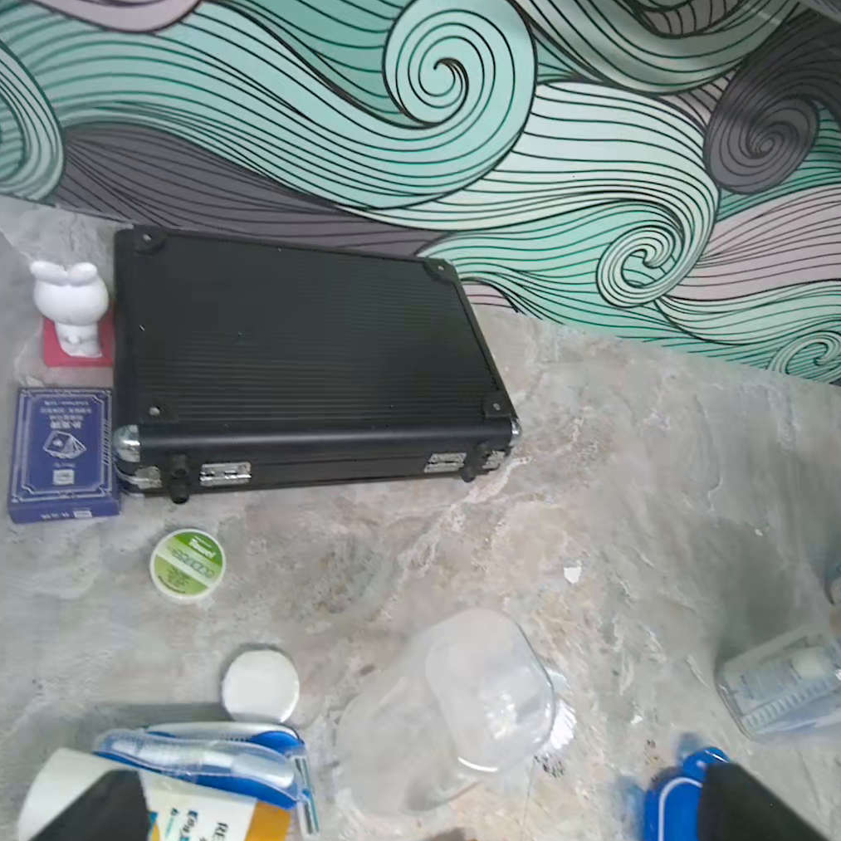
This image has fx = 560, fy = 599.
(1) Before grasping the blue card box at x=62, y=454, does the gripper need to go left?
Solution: yes
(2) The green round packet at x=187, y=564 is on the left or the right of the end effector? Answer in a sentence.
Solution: To center on the green round packet at x=187, y=564, the arm must translate left.
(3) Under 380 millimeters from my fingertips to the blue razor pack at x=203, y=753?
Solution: yes
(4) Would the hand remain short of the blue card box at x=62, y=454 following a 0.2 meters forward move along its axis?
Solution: yes
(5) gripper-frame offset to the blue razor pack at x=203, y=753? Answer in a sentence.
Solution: In the end effector's own frame, reaching the blue razor pack at x=203, y=753 takes a move of 110 millimeters to the left, 162 millimeters down and 131 millimeters forward.
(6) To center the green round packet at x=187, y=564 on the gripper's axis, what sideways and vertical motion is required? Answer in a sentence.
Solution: In the gripper's frame, pointing the fingers straight at the green round packet at x=187, y=564 calls for a shift of 152 millimeters to the left and 130 millimeters down.
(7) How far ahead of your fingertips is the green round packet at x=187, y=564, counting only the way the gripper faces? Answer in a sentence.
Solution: In the gripper's forward direction, the gap from the tips to the green round packet at x=187, y=564 measures 237 millimeters.
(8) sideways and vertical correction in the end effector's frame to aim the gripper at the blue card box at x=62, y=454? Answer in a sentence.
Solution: The in-plane displacement from the gripper axis to the blue card box at x=62, y=454 amounts to 233 millimeters to the left and 69 millimeters down.
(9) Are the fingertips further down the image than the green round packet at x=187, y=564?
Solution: Yes.
